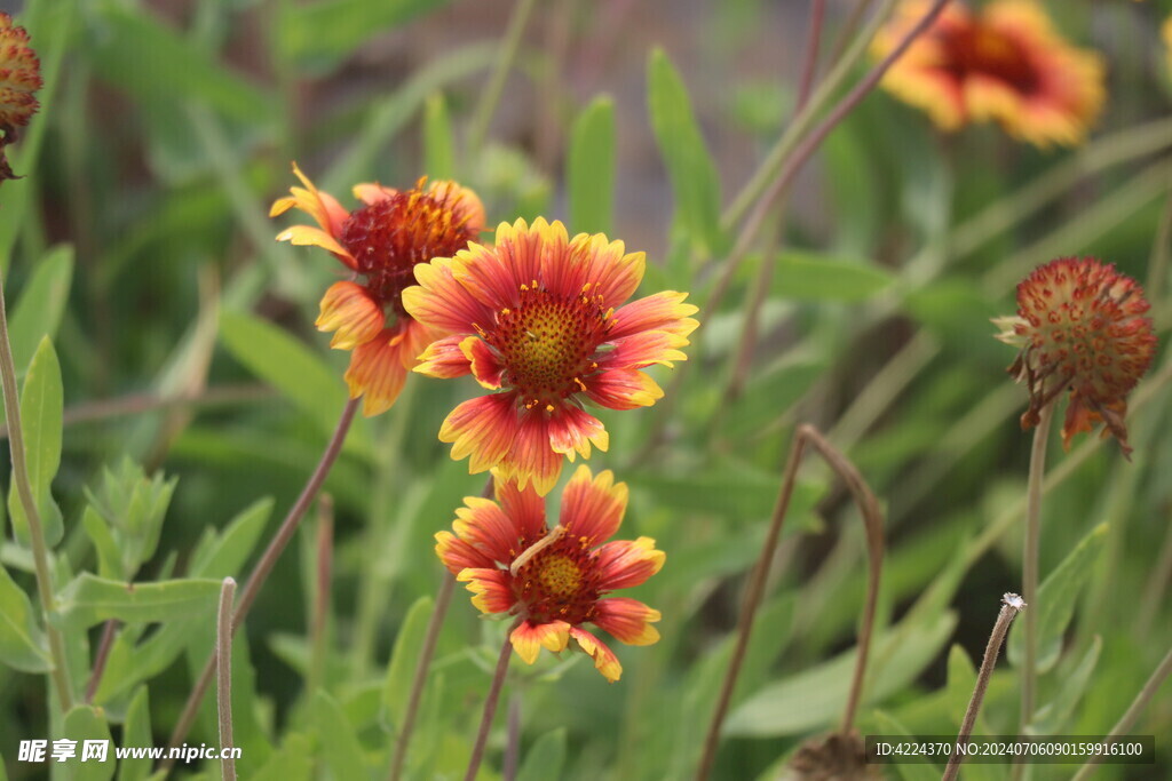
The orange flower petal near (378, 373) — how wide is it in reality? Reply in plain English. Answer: Edge to edge, the orange flower petal near (378, 373) spans 0.012 m.
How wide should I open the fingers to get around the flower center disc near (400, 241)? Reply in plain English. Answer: To fit around the flower center disc near (400, 241), the fingers should spread 0.022 m.
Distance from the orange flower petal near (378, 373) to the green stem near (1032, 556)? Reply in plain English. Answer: The segment joining the green stem near (1032, 556) and the orange flower petal near (378, 373) has a length of 0.134 m.
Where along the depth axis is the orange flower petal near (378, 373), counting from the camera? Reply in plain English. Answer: In camera coordinates, the orange flower petal near (378, 373) has a depth of 0.354 m.
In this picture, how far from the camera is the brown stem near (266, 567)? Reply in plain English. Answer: The distance between the camera and the brown stem near (266, 567) comes out to 0.361 m.
